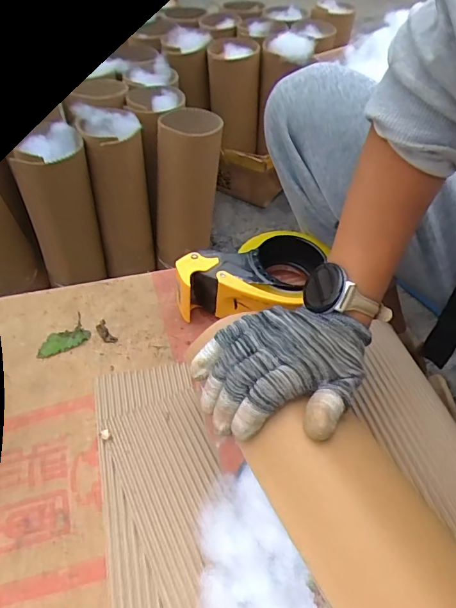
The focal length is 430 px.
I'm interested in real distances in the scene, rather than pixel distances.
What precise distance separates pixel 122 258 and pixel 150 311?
284mm

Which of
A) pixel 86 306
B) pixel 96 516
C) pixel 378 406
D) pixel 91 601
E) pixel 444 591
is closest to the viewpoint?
pixel 444 591

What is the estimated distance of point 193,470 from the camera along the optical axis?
0.35 m

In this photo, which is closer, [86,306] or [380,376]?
[380,376]

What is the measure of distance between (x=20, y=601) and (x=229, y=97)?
0.80 m

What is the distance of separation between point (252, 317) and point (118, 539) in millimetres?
193

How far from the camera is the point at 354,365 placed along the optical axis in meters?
0.31

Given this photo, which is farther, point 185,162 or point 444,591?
point 185,162

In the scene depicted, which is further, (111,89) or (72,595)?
(111,89)

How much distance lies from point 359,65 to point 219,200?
34.9 cm

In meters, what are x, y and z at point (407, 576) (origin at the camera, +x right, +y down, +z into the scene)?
(0.098, 0.149, 0.233)

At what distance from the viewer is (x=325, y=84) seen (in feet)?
1.23

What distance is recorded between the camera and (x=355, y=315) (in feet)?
1.09

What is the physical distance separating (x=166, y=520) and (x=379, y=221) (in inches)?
10.74

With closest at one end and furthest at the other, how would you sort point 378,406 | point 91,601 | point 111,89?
1. point 91,601
2. point 378,406
3. point 111,89

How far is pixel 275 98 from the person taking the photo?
39.8 centimetres

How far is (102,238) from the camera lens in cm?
68.1

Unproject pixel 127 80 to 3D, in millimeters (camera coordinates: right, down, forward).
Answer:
(-142, -316, 606)

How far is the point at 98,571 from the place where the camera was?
1.011 ft

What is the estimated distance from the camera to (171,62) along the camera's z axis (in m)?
0.68

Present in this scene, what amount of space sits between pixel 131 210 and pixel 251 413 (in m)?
0.45

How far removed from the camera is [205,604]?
0.915 feet

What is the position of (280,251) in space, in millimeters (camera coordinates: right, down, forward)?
(60, -60, 488)
